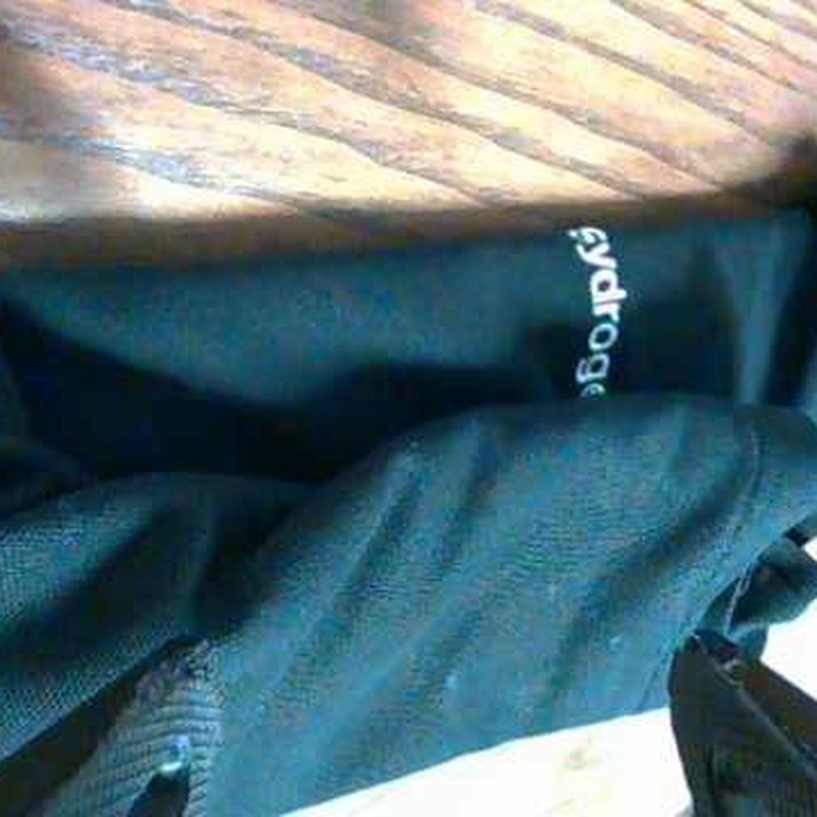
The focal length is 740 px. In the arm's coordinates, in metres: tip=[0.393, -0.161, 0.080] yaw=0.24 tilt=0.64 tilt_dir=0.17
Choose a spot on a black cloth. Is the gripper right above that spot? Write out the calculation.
Black cloth: pixel (264, 461)
Where the gripper would land: (217, 424)
Offset right in the image ≈ 0.008 m
Offset up in the image ≈ -0.011 m
Image right, in the arm's axes = (cos(yaw), sin(yaw)) = (cos(0.24), sin(0.24)) = (0.971, 0.238)
Image up, in the arm's axes = (-sin(yaw), cos(yaw)) = (-0.238, 0.971)
Move = offset right · image right + offset up · image up = 0.008 · (0.971, 0.238) + (-0.011) · (-0.238, 0.971) = (0.010, -0.009) m
Goal = tip + move = (0.393, -0.161) + (0.010, -0.009) = (0.403, -0.170) m
Distance to move = √(0.010² + (-0.009)²) = 0.013 m
Lined up (within 0.02 m)? 0.013 < 0.02, so yes
